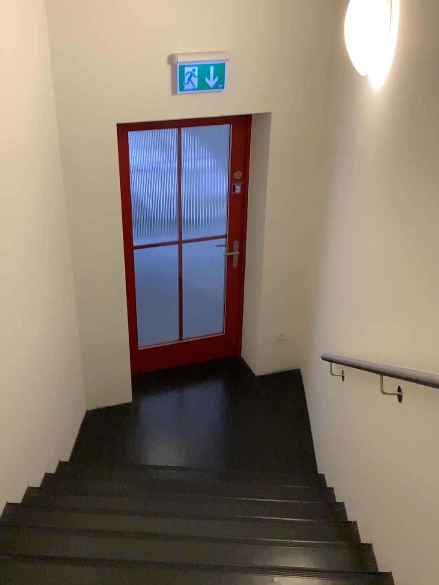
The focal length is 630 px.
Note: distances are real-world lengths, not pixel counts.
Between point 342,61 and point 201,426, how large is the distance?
2.64m

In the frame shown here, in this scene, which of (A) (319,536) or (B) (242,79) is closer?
(A) (319,536)

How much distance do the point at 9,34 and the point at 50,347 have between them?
5.57 feet

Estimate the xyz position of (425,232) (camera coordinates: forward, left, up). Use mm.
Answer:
(1990, -645, 189)

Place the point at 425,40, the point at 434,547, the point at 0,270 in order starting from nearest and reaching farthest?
the point at 434,547 → the point at 425,40 → the point at 0,270

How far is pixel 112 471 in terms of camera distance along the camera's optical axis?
3718 millimetres

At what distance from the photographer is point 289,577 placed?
2.30 meters

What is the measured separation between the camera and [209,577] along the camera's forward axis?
88.7 inches

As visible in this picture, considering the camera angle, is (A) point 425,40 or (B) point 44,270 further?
(B) point 44,270

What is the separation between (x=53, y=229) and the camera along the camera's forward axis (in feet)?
11.8

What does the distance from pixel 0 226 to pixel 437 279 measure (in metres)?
1.84

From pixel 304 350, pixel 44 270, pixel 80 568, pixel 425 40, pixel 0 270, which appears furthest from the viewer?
pixel 304 350

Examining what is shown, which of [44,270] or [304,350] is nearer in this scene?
[44,270]

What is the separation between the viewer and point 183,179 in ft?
16.0

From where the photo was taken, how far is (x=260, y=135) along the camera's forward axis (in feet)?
14.3

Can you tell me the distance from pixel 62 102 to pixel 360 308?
2070mm

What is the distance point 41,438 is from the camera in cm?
352

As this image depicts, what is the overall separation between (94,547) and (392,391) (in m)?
1.30

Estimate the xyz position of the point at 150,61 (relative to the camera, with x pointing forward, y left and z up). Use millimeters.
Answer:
(3684, 406, 1371)

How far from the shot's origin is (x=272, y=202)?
14.9 feet

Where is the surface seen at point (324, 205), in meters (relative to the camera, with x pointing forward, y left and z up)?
(4.14, -0.69, 0.57)

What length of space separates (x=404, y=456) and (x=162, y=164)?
10.5 ft

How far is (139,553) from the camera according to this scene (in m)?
2.42
